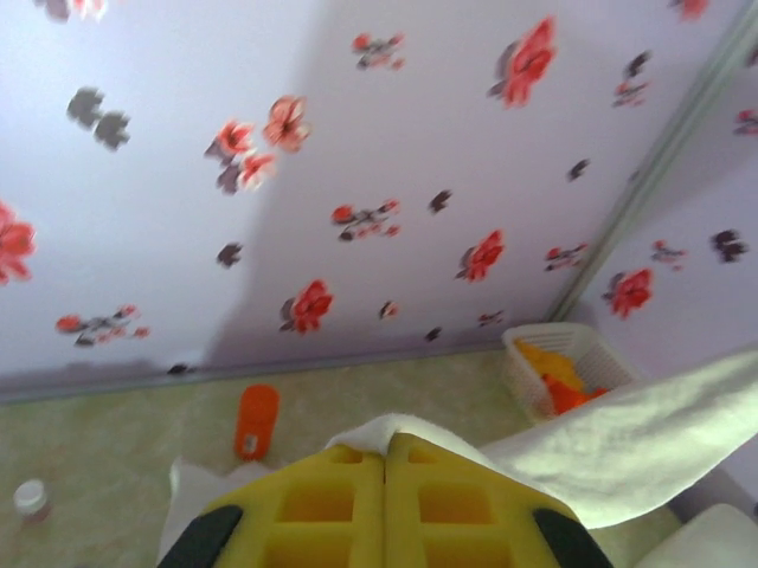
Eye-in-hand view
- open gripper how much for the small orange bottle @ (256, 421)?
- 5.4 centimeters
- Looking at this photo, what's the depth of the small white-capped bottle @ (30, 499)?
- 50.5 centimeters
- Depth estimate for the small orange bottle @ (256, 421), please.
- 60.8 centimeters
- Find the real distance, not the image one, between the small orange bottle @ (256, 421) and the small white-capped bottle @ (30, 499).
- 25.0 centimeters
